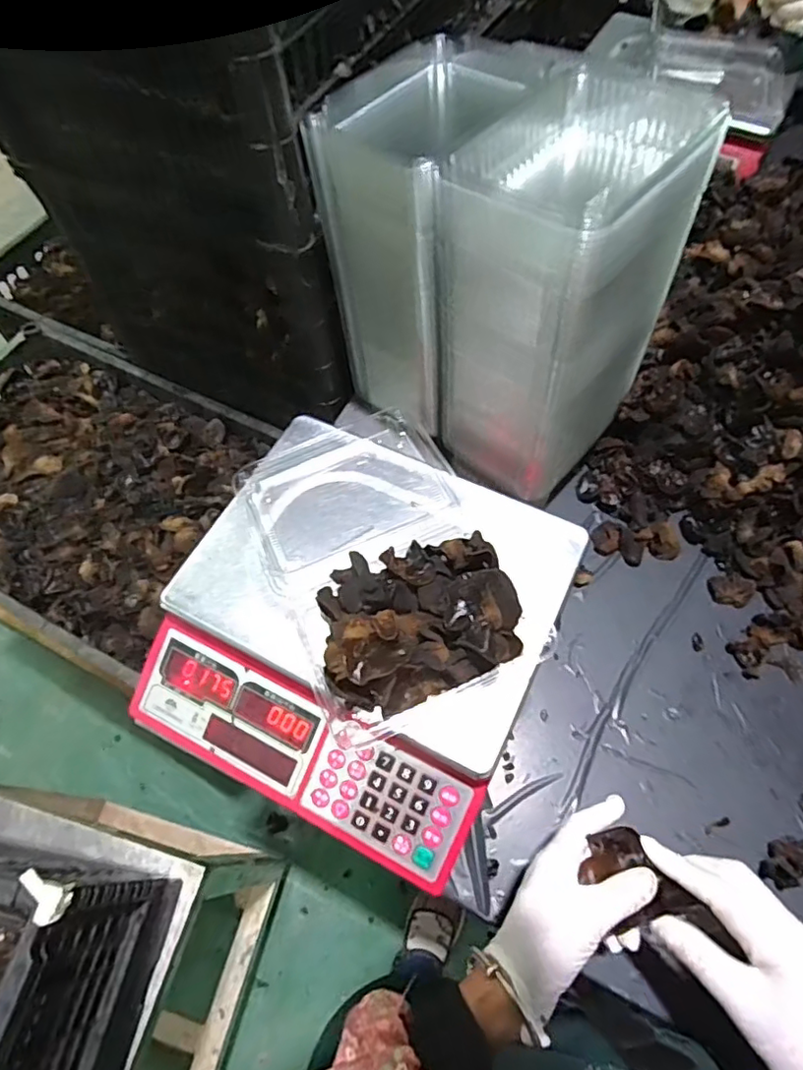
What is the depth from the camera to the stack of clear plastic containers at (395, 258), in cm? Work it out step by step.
Opposite edges: (515, 43), (379, 410)
Physical size across the line of sight ≈ 39.0 cm
Apparent size = √((515 - 379)² + (410 - 43)²) = 391 px
Focal length ≈ 580 px
Depth = focal length × physical size / apparent size = 580 × 39.0 / 391 = 57.9 cm
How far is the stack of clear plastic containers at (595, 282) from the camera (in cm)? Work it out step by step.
Opposite edges: (633, 73), (485, 481)
Physical size across the line of sight ≈ 39.0 cm
Apparent size = √((633 - 485)² + (481 - 73)²) = 434 px
Depth = focal length × physical size / apparent size = 580 × 39.0 / 434 = 52.1 cm
